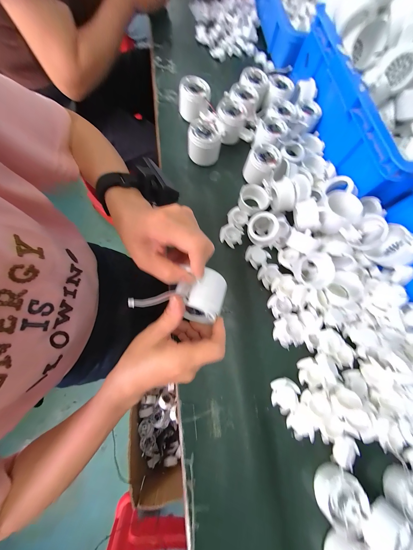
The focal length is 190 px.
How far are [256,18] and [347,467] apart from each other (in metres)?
0.980

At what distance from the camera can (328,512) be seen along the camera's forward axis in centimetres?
23.0

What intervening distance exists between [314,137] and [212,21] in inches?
16.82

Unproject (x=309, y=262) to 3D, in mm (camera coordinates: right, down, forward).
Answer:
(172, -21, 312)

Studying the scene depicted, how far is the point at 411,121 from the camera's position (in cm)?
34.4

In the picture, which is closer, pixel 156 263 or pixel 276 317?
pixel 156 263

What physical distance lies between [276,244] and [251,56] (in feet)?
1.779

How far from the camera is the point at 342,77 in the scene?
12.91 inches

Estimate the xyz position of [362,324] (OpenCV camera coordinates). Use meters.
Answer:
(0.254, 0.080, 0.302)

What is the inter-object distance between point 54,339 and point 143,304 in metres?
0.155

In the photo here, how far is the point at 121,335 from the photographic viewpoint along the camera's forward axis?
404 millimetres

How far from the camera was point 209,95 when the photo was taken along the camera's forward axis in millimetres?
360

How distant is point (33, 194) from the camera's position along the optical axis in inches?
8.29

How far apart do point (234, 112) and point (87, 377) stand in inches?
24.17

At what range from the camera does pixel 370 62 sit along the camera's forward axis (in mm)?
343

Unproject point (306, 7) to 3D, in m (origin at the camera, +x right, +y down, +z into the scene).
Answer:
(0.249, -0.671, 0.466)

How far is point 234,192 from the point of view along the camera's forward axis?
0.374 metres

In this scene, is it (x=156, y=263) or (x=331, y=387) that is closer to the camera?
(x=156, y=263)

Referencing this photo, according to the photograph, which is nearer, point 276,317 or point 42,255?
point 42,255

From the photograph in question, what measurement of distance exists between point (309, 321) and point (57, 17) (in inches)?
29.03

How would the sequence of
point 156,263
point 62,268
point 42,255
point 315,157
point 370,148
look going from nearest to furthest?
point 156,263 < point 42,255 < point 62,268 < point 370,148 < point 315,157

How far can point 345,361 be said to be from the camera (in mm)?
291

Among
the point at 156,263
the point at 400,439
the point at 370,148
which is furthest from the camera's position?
the point at 370,148
